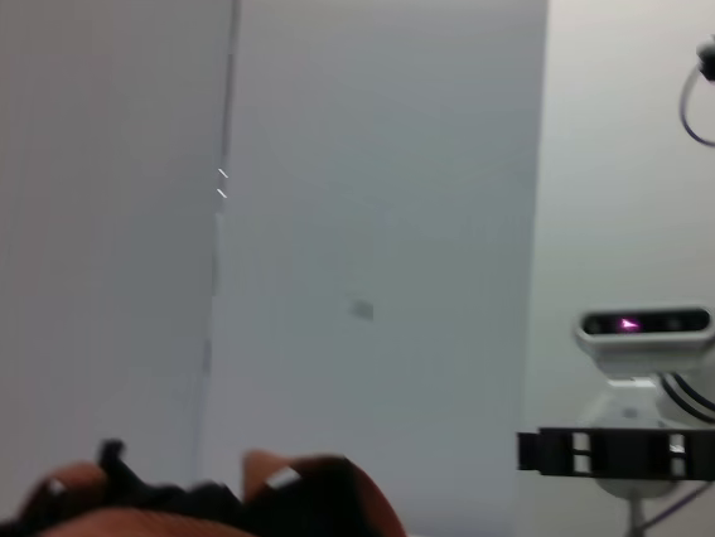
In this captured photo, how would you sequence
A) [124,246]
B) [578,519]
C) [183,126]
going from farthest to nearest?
1. [578,519]
2. [183,126]
3. [124,246]

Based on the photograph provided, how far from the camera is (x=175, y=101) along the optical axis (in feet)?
2.95

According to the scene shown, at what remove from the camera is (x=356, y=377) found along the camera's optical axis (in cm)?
95.5

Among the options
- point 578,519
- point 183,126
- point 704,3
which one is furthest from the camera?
point 578,519

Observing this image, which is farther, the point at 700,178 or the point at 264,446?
the point at 700,178

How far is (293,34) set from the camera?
3.320ft

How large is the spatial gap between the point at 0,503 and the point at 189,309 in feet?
1.11

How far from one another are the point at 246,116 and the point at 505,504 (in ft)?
1.92

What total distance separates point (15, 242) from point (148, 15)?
31.1cm

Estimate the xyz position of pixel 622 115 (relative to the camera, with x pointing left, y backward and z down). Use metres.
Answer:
(-0.733, -2.141, -0.424)

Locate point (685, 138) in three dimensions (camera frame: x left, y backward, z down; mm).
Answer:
(-891, -2105, -355)

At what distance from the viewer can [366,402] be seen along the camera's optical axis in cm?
94.9

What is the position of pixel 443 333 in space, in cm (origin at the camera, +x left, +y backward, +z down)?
(-10.5, -93.4, 7.9)

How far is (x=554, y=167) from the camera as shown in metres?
2.23

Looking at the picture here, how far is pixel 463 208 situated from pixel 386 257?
11.3 cm

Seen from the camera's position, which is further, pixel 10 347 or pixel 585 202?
pixel 585 202

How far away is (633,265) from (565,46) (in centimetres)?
65.0

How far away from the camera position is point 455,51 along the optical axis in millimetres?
960

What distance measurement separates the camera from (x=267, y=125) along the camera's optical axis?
1.01 meters

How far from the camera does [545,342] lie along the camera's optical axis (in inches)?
89.80

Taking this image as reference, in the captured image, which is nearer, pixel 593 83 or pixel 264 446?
pixel 264 446

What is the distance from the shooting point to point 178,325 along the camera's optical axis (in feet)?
3.05

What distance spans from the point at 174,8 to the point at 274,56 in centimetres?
16.2
